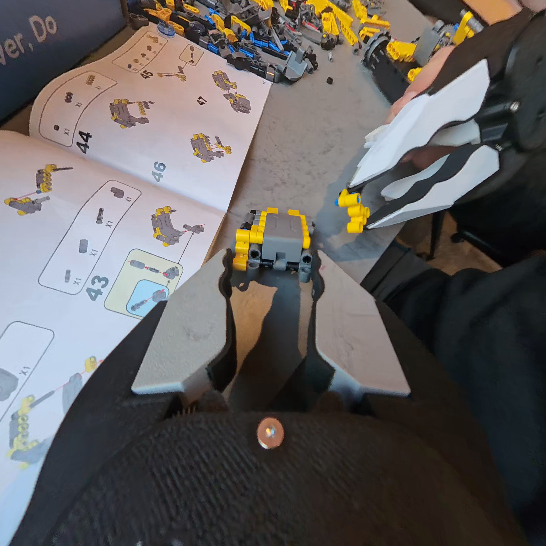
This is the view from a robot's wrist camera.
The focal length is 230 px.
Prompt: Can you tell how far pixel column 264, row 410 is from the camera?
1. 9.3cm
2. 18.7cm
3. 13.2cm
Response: 3

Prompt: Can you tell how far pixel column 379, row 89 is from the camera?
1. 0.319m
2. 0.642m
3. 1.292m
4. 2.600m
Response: 1

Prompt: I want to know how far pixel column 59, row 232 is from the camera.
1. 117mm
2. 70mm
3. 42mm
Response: 1

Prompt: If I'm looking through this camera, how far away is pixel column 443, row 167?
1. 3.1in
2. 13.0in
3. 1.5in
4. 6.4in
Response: 4

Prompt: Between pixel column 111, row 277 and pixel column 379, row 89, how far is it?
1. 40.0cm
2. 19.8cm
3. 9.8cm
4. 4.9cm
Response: 1

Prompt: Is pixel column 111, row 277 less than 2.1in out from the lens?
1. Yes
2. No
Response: 2

